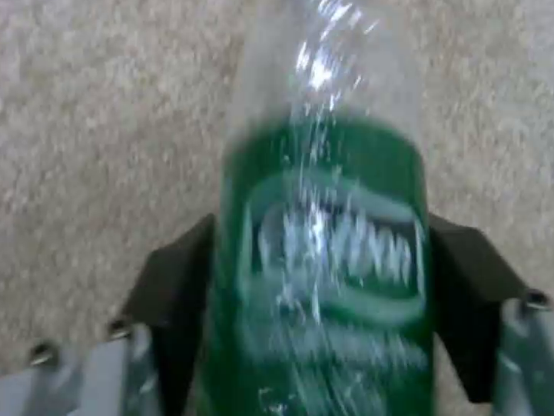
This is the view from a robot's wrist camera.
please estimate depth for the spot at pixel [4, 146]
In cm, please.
Estimated at 12.4 centimeters.
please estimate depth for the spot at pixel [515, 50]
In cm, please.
Estimated at 18.9 centimeters.
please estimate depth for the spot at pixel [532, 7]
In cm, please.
Estimated at 20.0 centimeters.
